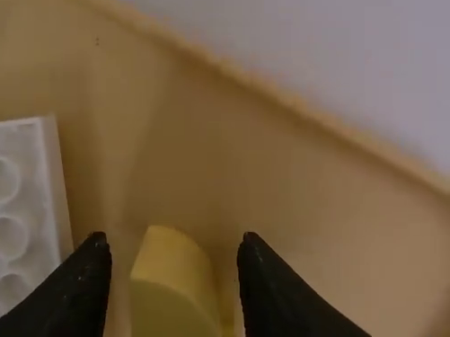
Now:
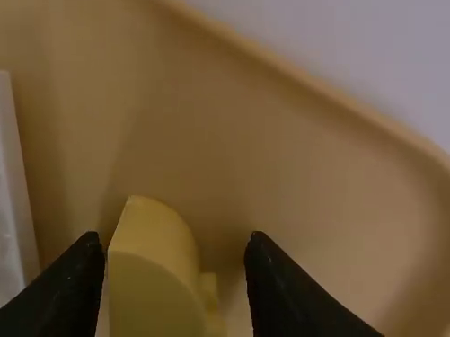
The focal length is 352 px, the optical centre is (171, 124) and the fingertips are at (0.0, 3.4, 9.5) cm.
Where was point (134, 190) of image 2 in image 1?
[154, 220]
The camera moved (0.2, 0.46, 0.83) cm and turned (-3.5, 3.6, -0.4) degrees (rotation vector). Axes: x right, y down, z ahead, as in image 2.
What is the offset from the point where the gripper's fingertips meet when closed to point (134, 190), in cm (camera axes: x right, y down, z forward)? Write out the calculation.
Match in image 1: (154, 220)
Lens distortion: small
Without the rotation = (154, 220) rotated by (3.5, -3.6, 0.4) degrees = (132, 197)
Disparity in y = 197 - 190 = 7 px, too small to triangulate
Estimated depth ≈ 9.5 cm
Right of the camera = (x - centre x) · depth / focal length = (134 - 171) · 9.5 / 352 = -1.0 cm
Down from the camera = (y - centre y) · depth / focal length = (190 - 124) · 9.5 / 352 = 1.8 cm
Offset = (right, down, depth) - fingertips = (-1.0, 1.8, 9.5) - (0.0, 3.4, 9.5) = (-1.0, -1.6, 0.0) cm
Between the fingers? maybe
